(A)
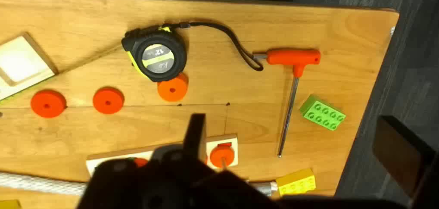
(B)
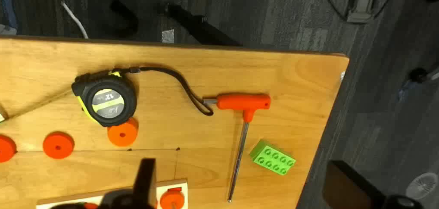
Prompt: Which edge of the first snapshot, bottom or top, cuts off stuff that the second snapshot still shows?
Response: top

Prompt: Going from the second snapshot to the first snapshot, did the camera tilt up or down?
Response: down

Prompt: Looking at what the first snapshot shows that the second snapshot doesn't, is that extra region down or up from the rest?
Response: down

